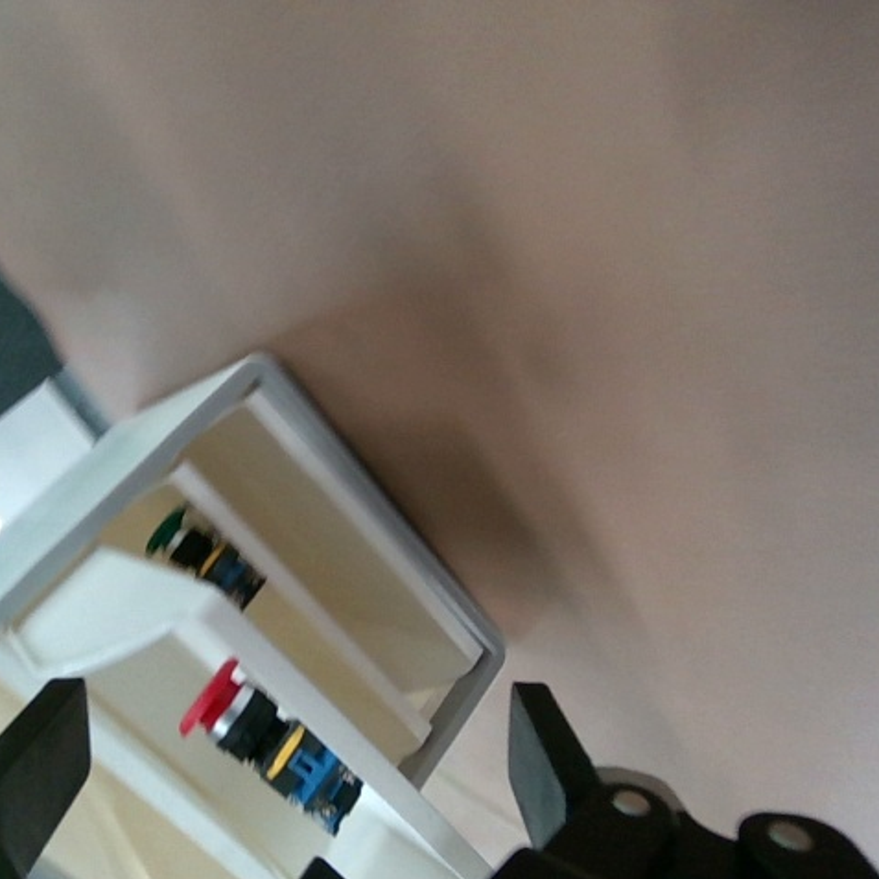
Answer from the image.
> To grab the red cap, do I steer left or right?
left
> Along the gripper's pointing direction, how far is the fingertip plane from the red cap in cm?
12.2
